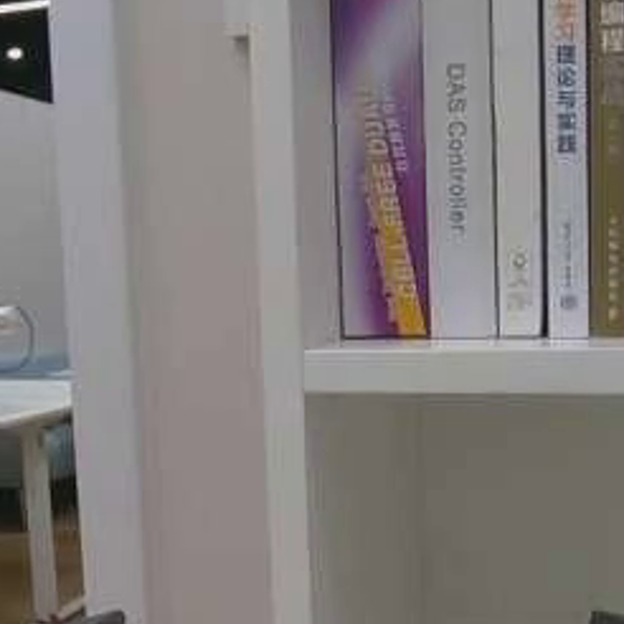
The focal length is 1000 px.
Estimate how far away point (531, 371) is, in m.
0.401
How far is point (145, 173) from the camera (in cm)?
70.7
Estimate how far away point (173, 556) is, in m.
0.741
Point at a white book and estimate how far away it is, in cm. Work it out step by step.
Position in the image: (460, 140)
Endpoints: (427, 147), (493, 145)
Apparent size = sqrt((493 - 427)^2 + (147 - 145)^2) = 66 px
Physical size ≈ 3.0 cm
Distance = focal length * physical size / apparent size = 1000 * 3.0 / 66 = 45.5 cm
